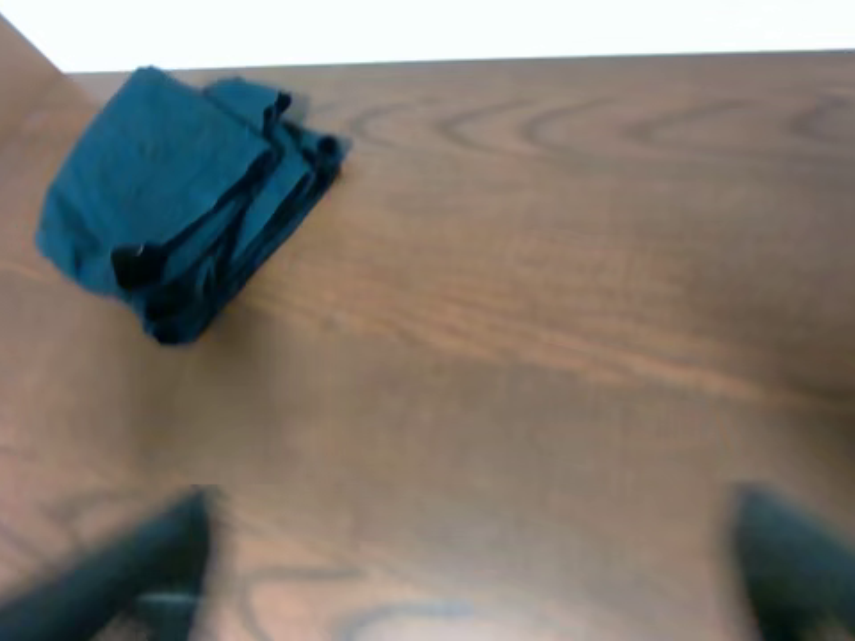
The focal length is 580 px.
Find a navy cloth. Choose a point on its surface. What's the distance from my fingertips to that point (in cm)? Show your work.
Where the fingertips would meet: pixel (467, 530), depth ~ 9.5 cm
Navy cloth: pixel (195, 177), depth ~ 56.6 cm
Ahead = object depth - fingertip depth = 56.6 - 9.5 = 47.1 cm
Right of the fingertips ~ -26.9 cm
Down from the fingertips ~ -17.4 cm
Straight-line distance = sqrt(ahead**2 + right**2 + down**2) = sqrt(47.1**2 + (-26.9)**2 + (-17.4)**2) = 57.0 cm
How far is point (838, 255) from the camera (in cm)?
42.4
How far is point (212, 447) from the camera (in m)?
0.502
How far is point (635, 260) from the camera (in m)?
0.470
